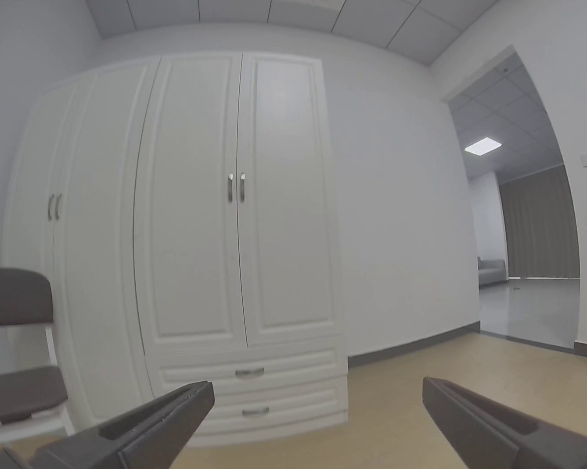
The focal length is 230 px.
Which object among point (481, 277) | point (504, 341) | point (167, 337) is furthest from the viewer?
point (481, 277)

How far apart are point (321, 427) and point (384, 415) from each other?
310mm

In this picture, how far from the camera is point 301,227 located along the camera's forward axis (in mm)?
895

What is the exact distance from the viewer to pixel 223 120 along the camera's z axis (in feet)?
2.974

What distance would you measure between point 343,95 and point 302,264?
153.7cm

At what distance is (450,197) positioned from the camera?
5.873ft

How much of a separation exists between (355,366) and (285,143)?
4.827 ft

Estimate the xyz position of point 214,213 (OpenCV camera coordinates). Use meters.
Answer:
(-0.294, -0.084, 0.841)

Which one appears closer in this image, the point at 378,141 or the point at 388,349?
the point at 388,349

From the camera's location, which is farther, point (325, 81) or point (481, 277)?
point (481, 277)

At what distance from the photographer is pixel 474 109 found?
2.701 meters

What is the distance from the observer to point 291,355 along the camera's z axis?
2.626 feet

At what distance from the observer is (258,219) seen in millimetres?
869

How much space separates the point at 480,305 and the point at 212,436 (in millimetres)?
3607

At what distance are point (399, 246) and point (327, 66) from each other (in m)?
1.612

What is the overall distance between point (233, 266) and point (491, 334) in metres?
2.265

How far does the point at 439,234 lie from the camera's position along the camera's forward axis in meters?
1.696

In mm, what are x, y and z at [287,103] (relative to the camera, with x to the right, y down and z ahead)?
(-35, -592, 976)

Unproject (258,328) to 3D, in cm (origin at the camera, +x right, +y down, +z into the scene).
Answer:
(-13.6, 34.6, 80.1)

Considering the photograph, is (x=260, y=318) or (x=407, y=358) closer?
(x=260, y=318)

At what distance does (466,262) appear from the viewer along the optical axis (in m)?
1.735

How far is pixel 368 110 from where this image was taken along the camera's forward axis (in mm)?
1726

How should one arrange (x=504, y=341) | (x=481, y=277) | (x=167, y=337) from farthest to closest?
1. (x=481, y=277)
2. (x=504, y=341)
3. (x=167, y=337)
